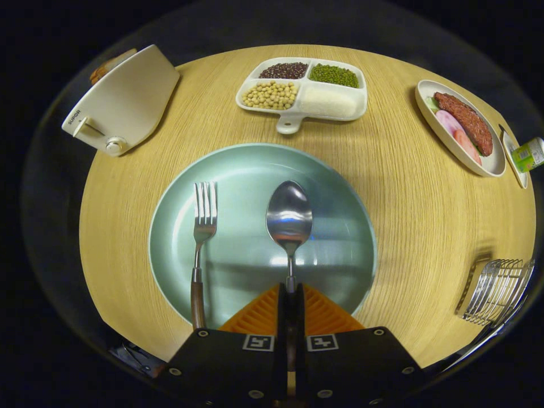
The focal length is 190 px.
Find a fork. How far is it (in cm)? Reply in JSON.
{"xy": [205, 188], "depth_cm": 17.1}
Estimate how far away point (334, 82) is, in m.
0.18
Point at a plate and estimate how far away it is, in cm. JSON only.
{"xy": [248, 168], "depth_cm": 17.1}
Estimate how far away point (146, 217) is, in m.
0.18
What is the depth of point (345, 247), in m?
0.15
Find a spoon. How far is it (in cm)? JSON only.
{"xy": [288, 219], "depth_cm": 15.1}
